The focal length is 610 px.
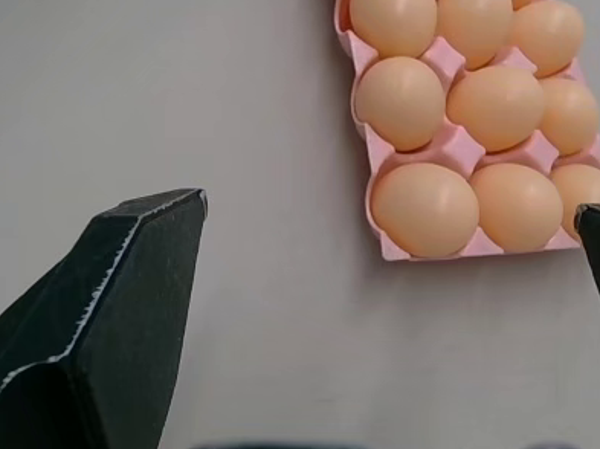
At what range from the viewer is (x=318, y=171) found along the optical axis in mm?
259

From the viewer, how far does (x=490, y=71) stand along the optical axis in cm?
26.4

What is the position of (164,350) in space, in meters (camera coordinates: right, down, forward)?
(-0.018, 0.017, 0.086)

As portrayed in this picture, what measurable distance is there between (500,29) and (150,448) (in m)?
0.256

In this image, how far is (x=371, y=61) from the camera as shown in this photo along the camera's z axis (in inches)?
10.05

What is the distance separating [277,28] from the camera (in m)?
0.281

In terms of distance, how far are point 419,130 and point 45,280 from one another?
19.7cm

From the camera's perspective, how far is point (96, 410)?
0.210 feet

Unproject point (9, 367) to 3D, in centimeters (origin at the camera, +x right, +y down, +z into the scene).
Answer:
(-2.6, 1.3, 5.9)

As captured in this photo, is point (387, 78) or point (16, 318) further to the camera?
point (387, 78)

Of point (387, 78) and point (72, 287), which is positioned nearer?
point (72, 287)

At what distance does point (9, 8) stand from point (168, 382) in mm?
217

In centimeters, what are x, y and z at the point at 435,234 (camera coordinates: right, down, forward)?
(5.2, 0.4, 22.7)

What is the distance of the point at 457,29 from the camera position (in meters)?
0.271

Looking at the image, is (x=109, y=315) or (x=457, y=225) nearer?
(x=109, y=315)

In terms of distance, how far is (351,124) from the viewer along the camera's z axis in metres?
0.277

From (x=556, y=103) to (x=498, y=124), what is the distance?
38mm

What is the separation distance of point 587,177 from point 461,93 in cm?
6.9

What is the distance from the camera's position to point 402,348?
0.236 meters

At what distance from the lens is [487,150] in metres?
0.265

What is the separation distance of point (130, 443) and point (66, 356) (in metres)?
0.018
